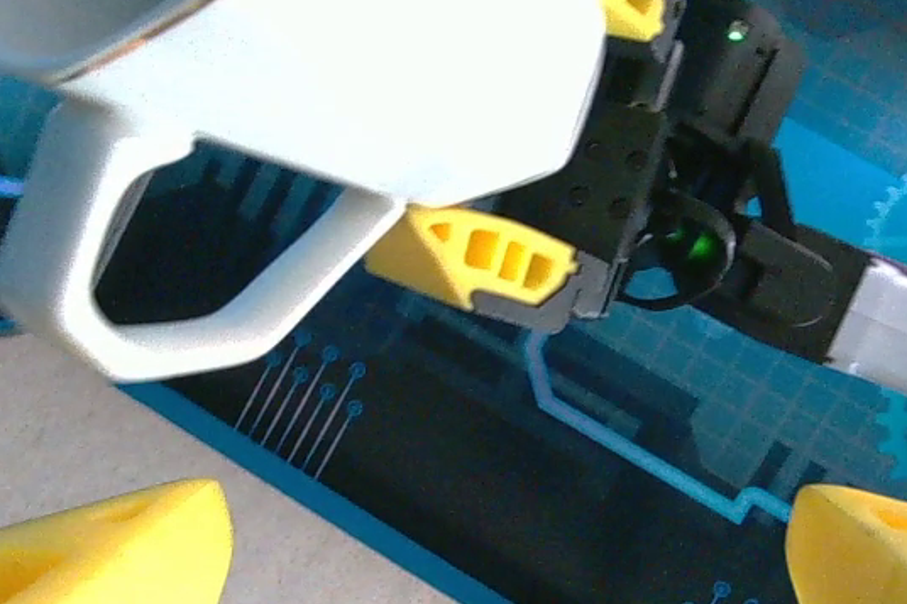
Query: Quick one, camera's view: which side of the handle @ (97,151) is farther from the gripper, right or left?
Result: Left
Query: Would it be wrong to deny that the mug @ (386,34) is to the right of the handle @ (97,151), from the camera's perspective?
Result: Yes
